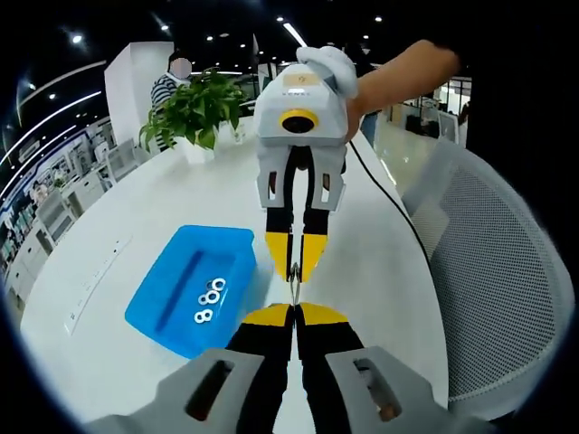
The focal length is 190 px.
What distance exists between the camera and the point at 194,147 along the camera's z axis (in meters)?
0.582

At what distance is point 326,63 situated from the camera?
10.4cm

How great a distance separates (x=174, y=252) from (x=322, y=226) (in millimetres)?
208

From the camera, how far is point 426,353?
12.8 centimetres

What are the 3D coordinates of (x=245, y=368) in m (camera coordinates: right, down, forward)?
(-0.016, 0.049, 0.047)

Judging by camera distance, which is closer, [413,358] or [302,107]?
[302,107]

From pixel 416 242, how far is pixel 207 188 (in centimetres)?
47.8

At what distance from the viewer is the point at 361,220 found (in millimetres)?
317

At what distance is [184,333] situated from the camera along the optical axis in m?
0.169

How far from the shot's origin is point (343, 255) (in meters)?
0.259

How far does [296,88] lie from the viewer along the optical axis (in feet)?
0.338

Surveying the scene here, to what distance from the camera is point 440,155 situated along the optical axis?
27.1cm

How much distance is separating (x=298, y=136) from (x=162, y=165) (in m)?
0.858

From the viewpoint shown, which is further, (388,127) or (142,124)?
(388,127)

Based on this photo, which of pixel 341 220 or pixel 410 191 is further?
pixel 410 191

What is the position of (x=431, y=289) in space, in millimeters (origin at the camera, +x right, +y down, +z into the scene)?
(185, 96, 191)

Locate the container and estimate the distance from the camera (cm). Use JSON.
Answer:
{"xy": [176, 276], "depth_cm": 22.8}

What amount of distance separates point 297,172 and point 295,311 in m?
0.414
